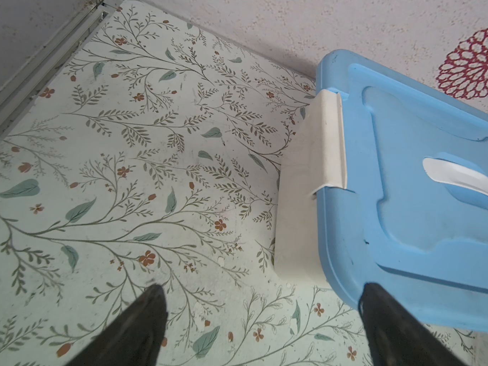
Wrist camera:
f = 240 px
[request] In 3D, how far are the fingertips from the blue lid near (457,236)? (Unit: cm) Digits only.
[reply] 19.9
